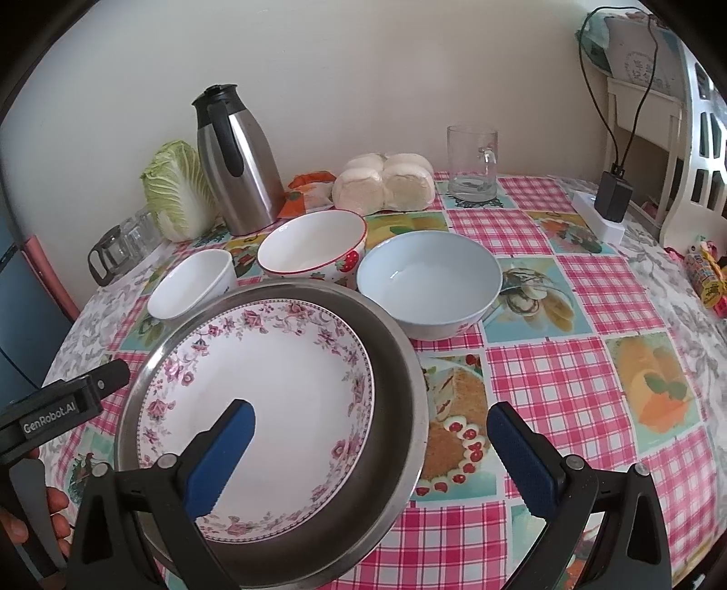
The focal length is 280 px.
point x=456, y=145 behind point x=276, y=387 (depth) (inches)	5.9
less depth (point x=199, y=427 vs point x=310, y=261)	point x=199, y=427
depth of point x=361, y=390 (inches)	6.1
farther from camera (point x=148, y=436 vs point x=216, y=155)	point x=216, y=155
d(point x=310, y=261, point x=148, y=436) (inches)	9.3
